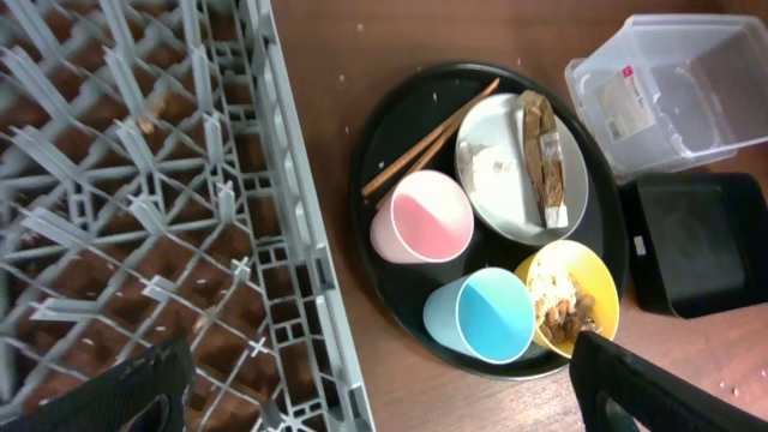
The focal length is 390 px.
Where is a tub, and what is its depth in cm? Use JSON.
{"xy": [672, 84], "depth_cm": 64.2}
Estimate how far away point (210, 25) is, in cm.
37.8
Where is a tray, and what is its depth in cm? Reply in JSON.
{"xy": [696, 241], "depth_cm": 55.5}
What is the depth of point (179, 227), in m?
0.318
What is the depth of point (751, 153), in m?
0.674
